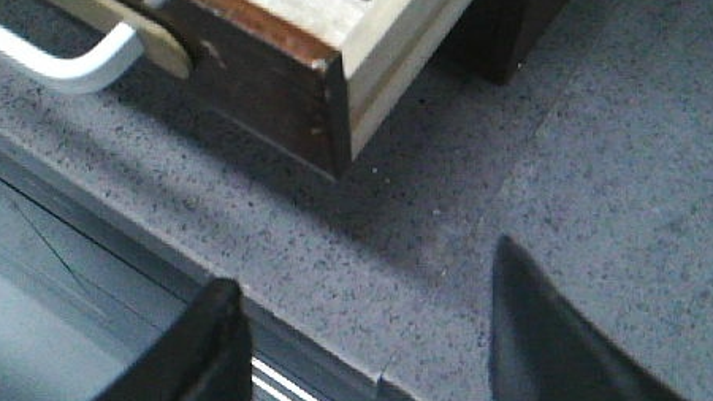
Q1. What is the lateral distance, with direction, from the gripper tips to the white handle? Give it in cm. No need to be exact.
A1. left: 10 centimeters

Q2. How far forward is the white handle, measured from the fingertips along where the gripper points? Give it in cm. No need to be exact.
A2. ~15 centimeters

